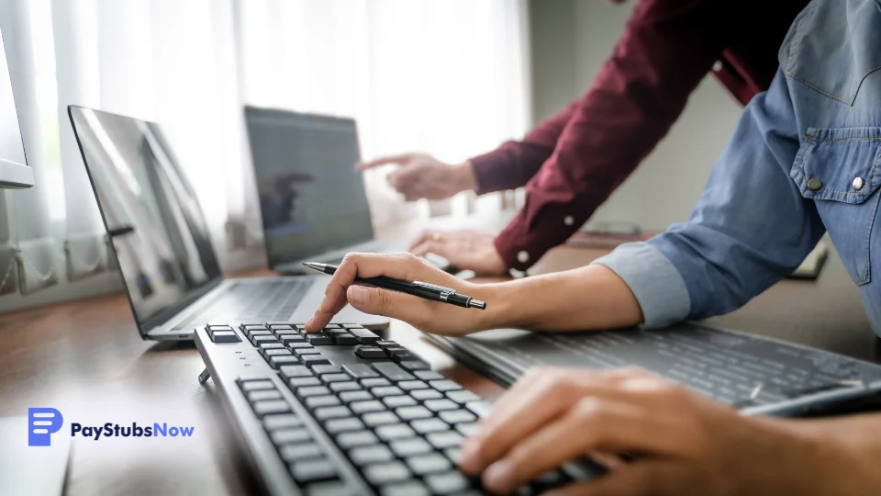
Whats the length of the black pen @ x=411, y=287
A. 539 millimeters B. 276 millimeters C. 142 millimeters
C
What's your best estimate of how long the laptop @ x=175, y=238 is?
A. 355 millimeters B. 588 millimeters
A
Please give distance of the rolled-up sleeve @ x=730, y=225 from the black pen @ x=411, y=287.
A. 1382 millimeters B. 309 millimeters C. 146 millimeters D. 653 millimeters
B
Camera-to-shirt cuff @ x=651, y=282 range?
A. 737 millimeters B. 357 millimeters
A
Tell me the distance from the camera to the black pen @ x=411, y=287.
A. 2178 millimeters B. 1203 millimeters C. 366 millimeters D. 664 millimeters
D
